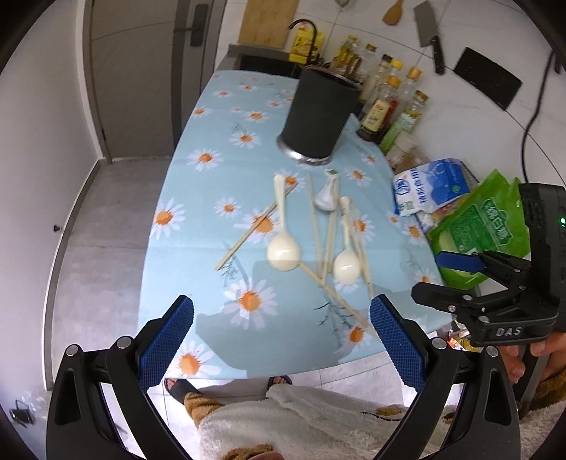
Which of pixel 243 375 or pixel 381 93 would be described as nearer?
pixel 243 375

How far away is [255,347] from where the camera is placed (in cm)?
20.8

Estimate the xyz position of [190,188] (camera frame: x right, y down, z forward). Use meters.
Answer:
(-0.138, -0.071, 0.296)

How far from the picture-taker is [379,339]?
0.799 ft

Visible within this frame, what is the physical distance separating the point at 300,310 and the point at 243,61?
47.51 inches

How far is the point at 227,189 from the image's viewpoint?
12.26 inches

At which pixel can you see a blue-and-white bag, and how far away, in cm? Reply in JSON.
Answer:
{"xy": [432, 188], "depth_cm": 36.2}

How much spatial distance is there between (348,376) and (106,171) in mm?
2241

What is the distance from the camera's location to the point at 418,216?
396 millimetres

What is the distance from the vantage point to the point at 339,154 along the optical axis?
445mm

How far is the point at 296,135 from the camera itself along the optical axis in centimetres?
36.2

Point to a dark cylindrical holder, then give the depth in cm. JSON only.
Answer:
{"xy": [318, 117], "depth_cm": 31.9}

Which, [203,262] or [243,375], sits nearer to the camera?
[243,375]

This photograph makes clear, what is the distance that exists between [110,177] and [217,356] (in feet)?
5.806

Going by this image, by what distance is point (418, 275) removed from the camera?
0.320m

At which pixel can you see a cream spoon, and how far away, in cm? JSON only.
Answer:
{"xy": [283, 241], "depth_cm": 27.0}

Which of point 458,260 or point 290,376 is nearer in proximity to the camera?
point 458,260

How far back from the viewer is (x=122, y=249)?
3.419 ft

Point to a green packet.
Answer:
(485,226)

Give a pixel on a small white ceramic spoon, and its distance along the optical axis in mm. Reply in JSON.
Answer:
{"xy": [327, 198], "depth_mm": 342}

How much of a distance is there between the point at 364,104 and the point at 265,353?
69.6cm

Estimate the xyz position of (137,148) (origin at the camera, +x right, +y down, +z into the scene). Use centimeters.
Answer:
(-114.6, -68.8, 132.0)

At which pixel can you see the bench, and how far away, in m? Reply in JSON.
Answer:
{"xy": [184, 226], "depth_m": 0.261}
